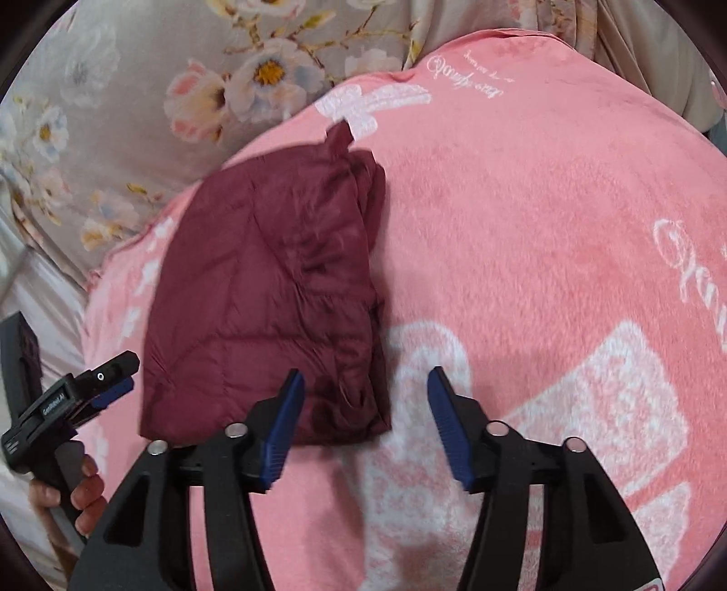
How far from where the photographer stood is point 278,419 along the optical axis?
8.0 cm

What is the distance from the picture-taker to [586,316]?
0.127 m

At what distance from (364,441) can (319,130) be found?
524mm

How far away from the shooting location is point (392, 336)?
0.180 m

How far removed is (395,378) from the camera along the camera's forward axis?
16.5cm

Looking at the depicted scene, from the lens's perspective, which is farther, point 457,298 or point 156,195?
point 156,195

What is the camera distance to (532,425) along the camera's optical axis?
117 mm

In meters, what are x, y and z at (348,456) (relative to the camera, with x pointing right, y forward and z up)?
(-0.010, 0.151, -0.090)

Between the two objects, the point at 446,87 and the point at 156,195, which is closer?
the point at 446,87

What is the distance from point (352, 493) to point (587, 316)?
0.171 metres

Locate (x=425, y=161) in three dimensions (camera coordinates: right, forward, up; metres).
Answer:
(0.063, 0.267, 0.152)

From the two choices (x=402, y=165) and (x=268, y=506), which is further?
(x=402, y=165)

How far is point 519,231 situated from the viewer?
17.7cm

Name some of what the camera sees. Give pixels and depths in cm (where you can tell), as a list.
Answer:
- pink blanket (522, 250): 16.8 cm
- grey floral bedsheet (136, 113)

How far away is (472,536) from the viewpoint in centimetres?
9.9

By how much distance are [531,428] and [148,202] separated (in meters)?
0.921

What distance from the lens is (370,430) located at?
0.485 ft

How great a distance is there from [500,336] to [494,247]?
0.220 feet
